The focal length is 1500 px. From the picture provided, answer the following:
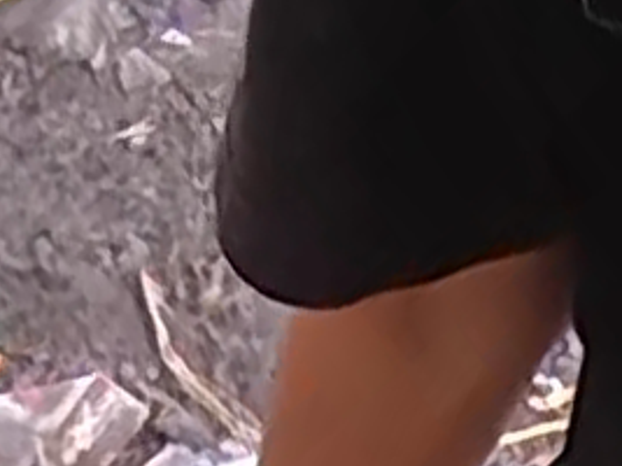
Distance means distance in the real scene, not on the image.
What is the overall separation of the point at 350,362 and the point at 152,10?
0.60m

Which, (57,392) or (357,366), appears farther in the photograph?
(57,392)

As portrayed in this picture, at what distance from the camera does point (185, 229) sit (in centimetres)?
93.8

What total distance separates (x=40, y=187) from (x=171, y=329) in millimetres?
133

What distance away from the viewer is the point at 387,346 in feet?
1.62

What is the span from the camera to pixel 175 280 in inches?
36.27

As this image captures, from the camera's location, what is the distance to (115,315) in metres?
0.91

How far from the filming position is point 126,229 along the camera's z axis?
94.1 centimetres

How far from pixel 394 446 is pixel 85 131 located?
516 mm

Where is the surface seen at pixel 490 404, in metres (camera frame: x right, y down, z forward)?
(0.062, 0.059, 0.518)

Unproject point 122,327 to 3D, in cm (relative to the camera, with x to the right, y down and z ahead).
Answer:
(-11.3, 5.6, 90.3)

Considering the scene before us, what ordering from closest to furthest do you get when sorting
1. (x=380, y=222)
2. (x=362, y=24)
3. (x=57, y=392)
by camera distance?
(x=362, y=24) → (x=380, y=222) → (x=57, y=392)

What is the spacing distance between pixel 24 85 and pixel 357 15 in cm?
71.0

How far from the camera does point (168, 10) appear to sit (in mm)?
1046

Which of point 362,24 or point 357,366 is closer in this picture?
point 362,24

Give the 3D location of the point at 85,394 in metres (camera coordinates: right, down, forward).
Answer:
(-0.131, 0.094, 0.877)

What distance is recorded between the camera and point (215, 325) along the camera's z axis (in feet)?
2.97

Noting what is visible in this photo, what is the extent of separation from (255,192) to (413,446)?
17.7cm

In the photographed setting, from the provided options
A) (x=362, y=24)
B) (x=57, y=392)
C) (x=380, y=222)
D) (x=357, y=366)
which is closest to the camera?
(x=362, y=24)

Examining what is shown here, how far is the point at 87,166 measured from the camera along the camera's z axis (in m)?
0.96

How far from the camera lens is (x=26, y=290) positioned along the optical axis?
3.005 ft

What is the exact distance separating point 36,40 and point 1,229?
0.495 feet
